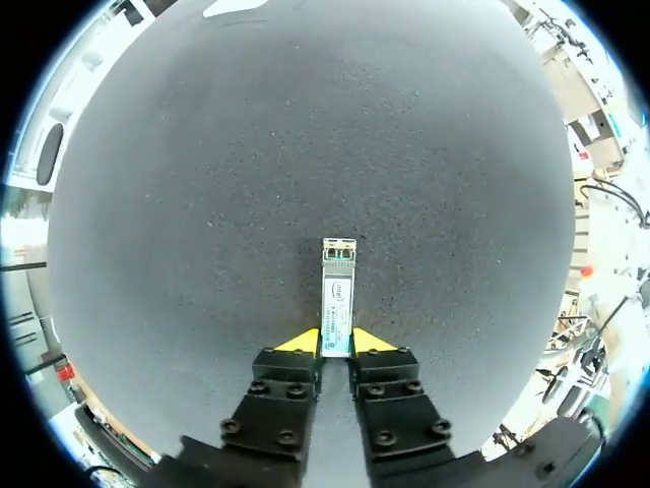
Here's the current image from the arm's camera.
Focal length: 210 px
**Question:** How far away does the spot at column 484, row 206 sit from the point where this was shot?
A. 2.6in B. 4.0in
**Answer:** B

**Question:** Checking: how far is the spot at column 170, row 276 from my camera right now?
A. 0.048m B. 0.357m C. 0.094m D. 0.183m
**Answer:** C

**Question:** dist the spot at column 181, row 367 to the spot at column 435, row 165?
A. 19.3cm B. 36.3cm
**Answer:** A

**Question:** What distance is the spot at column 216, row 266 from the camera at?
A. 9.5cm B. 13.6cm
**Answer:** A

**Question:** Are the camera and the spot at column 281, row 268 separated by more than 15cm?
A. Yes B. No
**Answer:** B

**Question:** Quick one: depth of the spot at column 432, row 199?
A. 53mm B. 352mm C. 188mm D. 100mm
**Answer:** D

